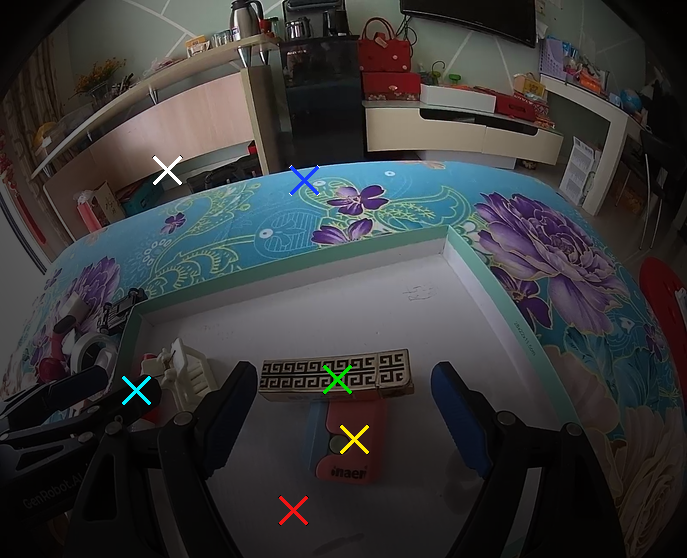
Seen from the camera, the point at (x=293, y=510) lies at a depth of 4.3 inches.
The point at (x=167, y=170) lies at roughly 51.4 inches from the camera.
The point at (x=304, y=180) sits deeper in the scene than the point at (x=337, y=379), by 7.7 inches.
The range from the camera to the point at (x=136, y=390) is 3.9 inches.
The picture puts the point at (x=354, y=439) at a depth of 4.7 inches.
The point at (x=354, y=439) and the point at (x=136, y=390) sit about 4.6 inches from each other.
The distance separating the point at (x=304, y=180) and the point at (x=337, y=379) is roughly 10.9 inches.
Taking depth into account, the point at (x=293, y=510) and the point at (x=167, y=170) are 74.4 inches apart.
